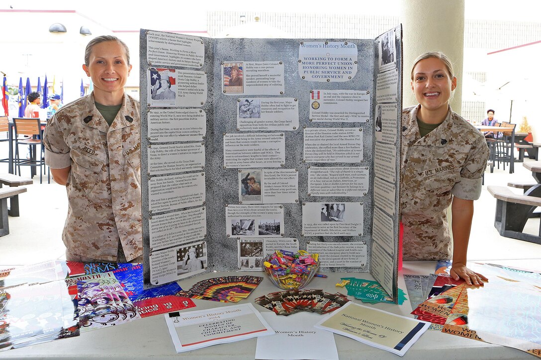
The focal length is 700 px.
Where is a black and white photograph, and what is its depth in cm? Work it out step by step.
Location: (387, 51)
Edge pixels: (386, 71), (388, 31)
Size in pixels = sqrt((388 - 386)^2 + (71 - 31)^2) = 40 px
True size: about 12.4 cm
Depth = focal length * true size / size in pixels = 700 * 12.4 / 40 = 217.0 cm
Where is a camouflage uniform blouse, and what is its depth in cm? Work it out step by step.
Location: (98, 178)
Edge pixels: (88, 95), (110, 260)
Size in pixels = sqrt((110 - 88)^2 + (260 - 95)^2) = 166 px
True size: about 64.0 cm
Depth = focal length * true size / size in pixels = 700 * 64.0 / 166 = 269.9 cm
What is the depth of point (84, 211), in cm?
270.1
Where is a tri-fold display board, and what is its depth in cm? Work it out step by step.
Location: (270, 154)
Edge pixels: (142, 156), (398, 150)
Size in pixels = sqrt((398 - 142)^2 + (156 - 150)^2) = 256 px
True size: about 85.1 cm
Depth = focal length * true size / size in pixels = 700 * 85.1 / 256 = 232.7 cm
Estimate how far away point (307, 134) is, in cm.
232.5
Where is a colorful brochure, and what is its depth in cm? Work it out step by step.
Location: (375, 327)
Edge pixels: (321, 319), (420, 335)
Size in pixels = sqrt((420 - 321)^2 + (335 - 319)^2) = 100 px
True size: about 28.6 cm
Depth = focal length * true size / size in pixels = 700 * 28.6 / 100 = 200.2 cm
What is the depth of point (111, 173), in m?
2.64
